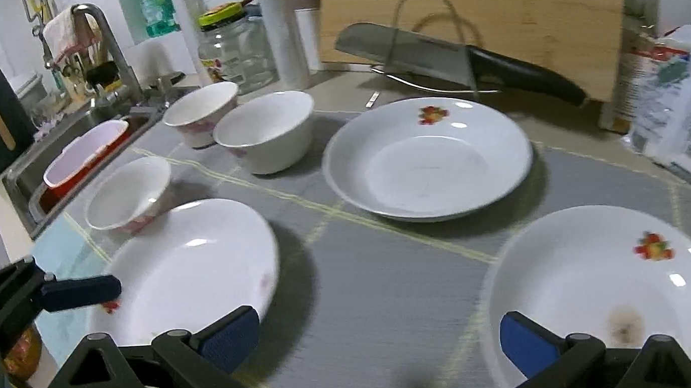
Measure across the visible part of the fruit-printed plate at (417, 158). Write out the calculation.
Real span ≈ 17.8 cm
Edges: (323, 159), (531, 159)
Span in pixels = 531 - 323 = 208 px
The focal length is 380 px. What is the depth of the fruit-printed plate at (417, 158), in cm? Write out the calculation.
Depth = focal length × real span / span in pixels = 380 × 17.8 / 208 = 32.5 cm
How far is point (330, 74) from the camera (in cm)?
55.4
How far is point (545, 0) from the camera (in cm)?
29.5
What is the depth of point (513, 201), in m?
0.301
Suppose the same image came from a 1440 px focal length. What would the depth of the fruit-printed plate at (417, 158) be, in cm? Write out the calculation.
Depth = focal length × real span / span in pixels = 1440 × 17.8 / 208 = 123.2 cm
